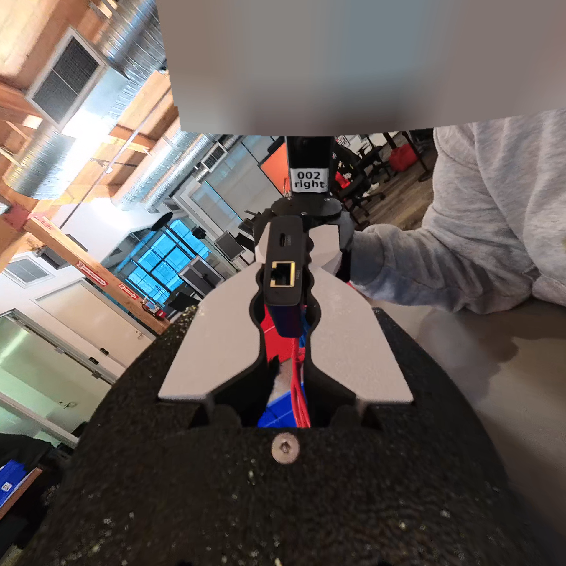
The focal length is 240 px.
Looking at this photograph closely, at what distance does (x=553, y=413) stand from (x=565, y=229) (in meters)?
0.161

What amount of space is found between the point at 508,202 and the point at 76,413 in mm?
5702

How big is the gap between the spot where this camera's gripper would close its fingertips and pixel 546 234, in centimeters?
24.2

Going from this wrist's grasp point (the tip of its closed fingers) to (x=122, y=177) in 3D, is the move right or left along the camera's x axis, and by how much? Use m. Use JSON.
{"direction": "left", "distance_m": 3.346}

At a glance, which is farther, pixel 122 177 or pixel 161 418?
pixel 122 177

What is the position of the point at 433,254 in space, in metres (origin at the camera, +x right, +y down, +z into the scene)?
(0.199, -0.038, 0.315)

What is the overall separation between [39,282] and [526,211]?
5.545 m

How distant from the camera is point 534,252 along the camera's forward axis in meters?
0.230

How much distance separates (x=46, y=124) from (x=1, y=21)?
2.441 feet

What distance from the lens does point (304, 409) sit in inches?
8.85

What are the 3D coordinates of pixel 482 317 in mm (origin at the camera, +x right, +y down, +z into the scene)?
(271, 47, 323)

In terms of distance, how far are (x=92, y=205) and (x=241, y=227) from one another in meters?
2.747

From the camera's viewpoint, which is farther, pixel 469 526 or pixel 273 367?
pixel 273 367

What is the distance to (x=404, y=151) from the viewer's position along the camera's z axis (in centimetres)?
360.8

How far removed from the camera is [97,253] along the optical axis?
14.966ft

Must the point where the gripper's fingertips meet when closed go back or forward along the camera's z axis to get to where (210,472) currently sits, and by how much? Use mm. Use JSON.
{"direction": "back", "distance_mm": 98}

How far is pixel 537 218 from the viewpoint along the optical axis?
21.7 centimetres

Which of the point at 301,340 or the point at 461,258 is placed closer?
the point at 301,340

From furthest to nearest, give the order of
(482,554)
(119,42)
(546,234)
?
(119,42), (546,234), (482,554)

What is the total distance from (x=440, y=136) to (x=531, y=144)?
9.3cm

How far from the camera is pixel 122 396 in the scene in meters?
0.062

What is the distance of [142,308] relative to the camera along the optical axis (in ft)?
11.339

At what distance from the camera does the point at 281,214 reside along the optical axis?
0.769ft

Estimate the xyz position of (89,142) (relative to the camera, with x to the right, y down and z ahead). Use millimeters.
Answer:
(-1913, -1389, 2344)

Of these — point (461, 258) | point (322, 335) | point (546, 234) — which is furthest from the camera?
point (461, 258)

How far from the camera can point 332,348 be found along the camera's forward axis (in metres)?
0.077

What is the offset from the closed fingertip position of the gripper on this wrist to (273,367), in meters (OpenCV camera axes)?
(-0.023, 0.216, 0.436)
